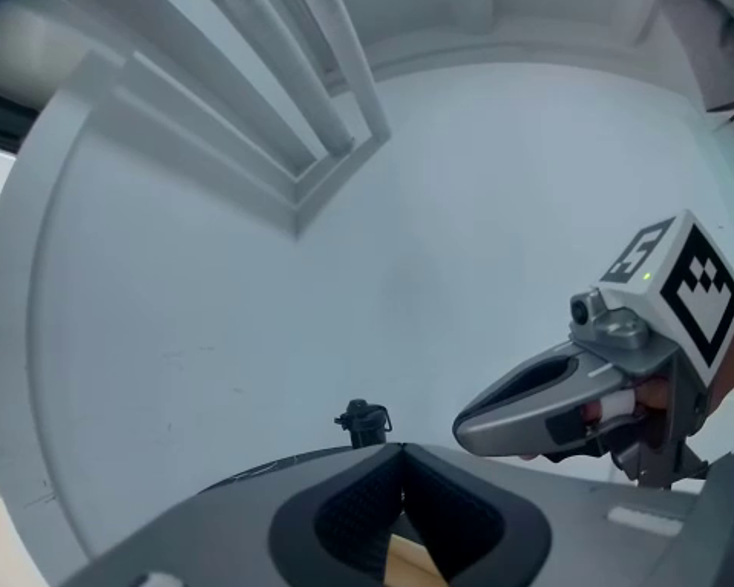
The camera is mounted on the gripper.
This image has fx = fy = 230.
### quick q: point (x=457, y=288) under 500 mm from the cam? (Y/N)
N

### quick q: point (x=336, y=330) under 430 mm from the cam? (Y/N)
N

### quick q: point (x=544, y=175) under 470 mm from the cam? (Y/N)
N

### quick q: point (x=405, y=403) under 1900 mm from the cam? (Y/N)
Y

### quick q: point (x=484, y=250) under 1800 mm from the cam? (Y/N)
Y

